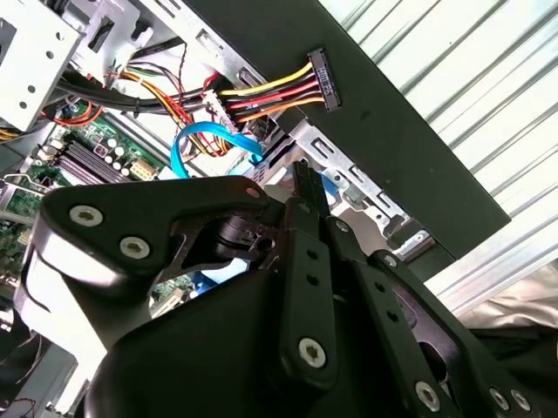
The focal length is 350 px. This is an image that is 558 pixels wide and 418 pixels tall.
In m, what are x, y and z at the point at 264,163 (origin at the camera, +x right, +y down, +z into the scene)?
(-0.010, -0.032, 0.251)

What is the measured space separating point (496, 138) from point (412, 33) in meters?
0.143

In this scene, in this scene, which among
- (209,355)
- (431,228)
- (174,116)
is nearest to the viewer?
(209,355)

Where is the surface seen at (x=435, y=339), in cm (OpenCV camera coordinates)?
(4.7, 3.9, 10.2)

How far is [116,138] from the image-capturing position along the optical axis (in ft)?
1.077

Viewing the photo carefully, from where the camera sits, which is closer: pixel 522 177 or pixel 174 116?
pixel 174 116

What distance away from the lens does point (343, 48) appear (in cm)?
14.4

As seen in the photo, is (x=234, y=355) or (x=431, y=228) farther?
(x=431, y=228)

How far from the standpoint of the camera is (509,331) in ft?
1.535

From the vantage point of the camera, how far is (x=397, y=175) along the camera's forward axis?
173 mm

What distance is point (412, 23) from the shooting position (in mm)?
298

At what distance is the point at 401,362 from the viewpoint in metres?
0.072

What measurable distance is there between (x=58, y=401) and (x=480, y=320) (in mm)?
523

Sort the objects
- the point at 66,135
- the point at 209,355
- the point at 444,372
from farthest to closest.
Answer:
1. the point at 66,135
2. the point at 444,372
3. the point at 209,355

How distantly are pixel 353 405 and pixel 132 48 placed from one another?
26.9 centimetres

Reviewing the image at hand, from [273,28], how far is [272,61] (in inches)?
0.50

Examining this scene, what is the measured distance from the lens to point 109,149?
1.097ft

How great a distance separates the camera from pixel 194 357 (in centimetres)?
6.1

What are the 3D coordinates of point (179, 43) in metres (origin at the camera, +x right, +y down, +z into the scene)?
(-0.086, -0.144, 0.299)

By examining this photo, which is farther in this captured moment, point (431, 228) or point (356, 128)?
point (431, 228)

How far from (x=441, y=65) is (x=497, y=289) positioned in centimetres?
30.4

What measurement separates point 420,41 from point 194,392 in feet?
1.108

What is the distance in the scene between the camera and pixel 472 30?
0.301 metres
